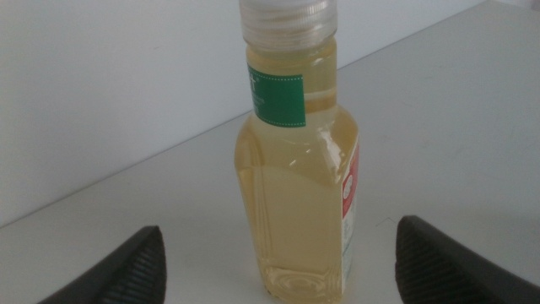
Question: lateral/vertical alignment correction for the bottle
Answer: Correction is 8 millimetres right and 10 millimetres up.

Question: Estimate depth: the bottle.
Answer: Roughly 177 millimetres.

